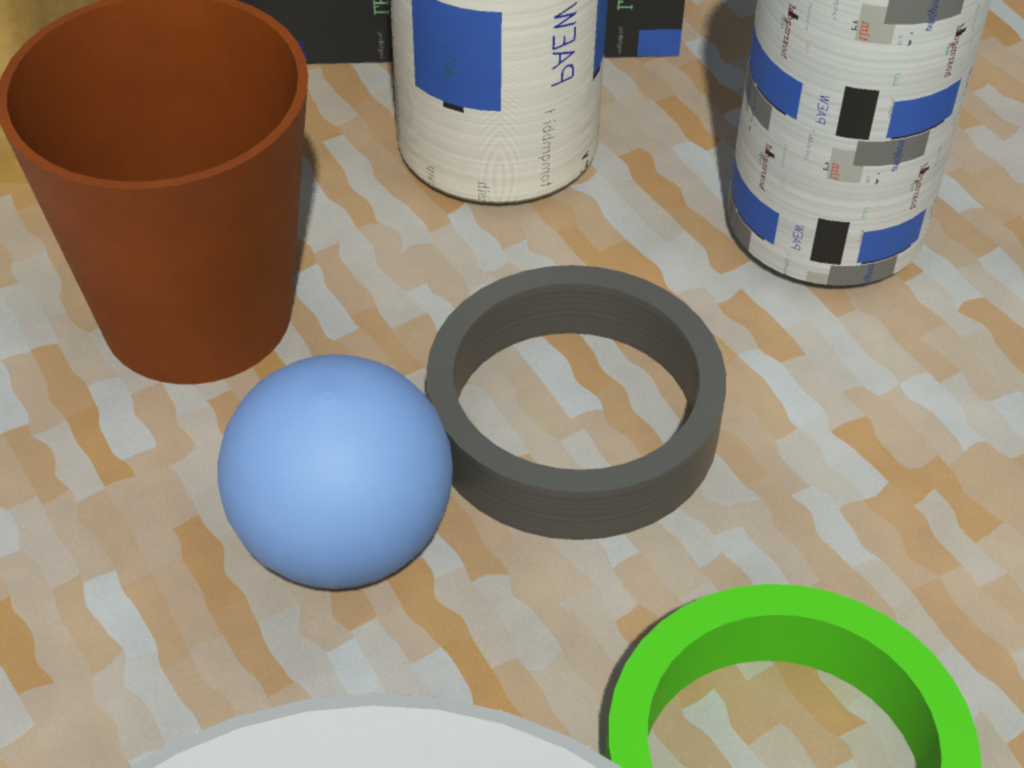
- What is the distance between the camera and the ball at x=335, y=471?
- 44.8 cm, roughly.
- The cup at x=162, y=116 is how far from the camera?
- 54.6 cm, roughly.
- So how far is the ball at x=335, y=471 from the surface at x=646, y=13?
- approx 27.2 cm
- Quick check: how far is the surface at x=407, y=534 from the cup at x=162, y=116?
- Close to 17.5 cm.
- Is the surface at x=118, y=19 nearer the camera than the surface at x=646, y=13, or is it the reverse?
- Pretty sure it's the surface at x=118, y=19.
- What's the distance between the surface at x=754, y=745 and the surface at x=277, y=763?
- I'd say 15.0 cm.
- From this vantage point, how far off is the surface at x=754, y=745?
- I'd say 46.3 cm.
